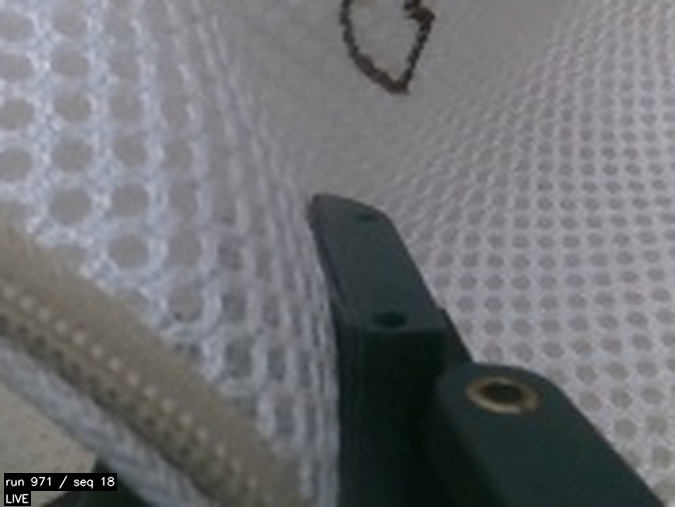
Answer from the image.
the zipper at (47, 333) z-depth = 0.06 meters.
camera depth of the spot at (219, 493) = 0.06 meters.
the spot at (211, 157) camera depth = 0.08 meters.
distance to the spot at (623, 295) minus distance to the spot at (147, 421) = 0.08 meters.
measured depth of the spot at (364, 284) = 0.09 meters.
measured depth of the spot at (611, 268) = 0.14 meters.
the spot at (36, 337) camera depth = 0.06 meters.
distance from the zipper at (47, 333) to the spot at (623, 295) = 0.10 meters.
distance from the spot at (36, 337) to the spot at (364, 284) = 0.04 meters.
